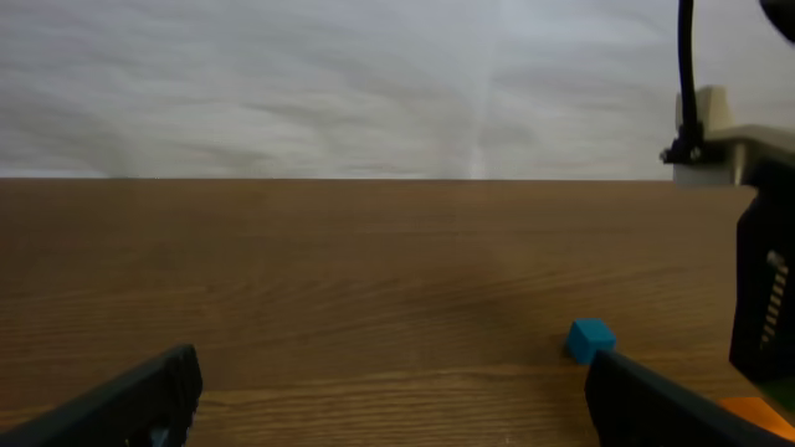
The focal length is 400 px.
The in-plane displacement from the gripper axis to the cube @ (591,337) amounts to 15.6 centimetres to the right and 15.8 centimetres down.
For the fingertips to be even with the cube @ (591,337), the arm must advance 19.6 centimetres.
